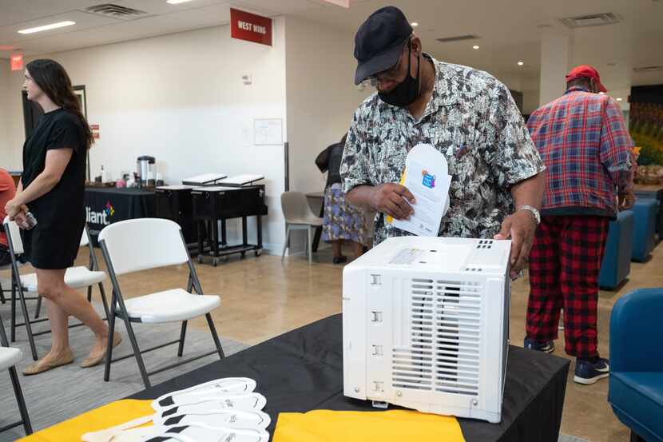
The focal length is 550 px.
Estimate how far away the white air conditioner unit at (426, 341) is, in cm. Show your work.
Edge pixels: (426, 236), (426, 413)
Physical size ≈ 31.4 cm
Apparent size = 413 − 236 = 177 px
Depth = focal length × physical size ÷ apparent size = 550 × 31.4 ÷ 177 = 97.6 cm
